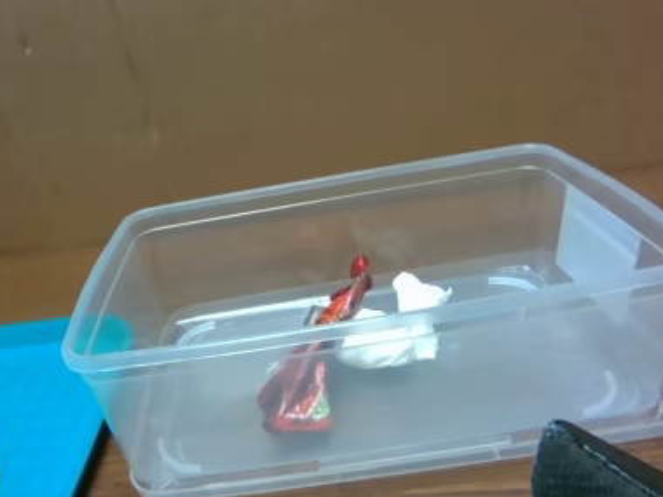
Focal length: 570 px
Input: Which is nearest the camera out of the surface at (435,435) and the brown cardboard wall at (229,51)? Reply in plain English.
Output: The surface at (435,435) is nearer the lens.
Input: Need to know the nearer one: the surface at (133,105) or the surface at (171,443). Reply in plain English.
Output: Closer: the surface at (171,443)
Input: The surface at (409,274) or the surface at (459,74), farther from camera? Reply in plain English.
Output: the surface at (459,74)
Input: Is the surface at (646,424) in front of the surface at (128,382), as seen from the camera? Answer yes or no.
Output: no
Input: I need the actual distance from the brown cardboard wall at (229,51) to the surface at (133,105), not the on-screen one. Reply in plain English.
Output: Around 0.115 meters, point to point.
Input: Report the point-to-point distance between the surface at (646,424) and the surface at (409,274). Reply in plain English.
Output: That's roughly 0.172 meters.
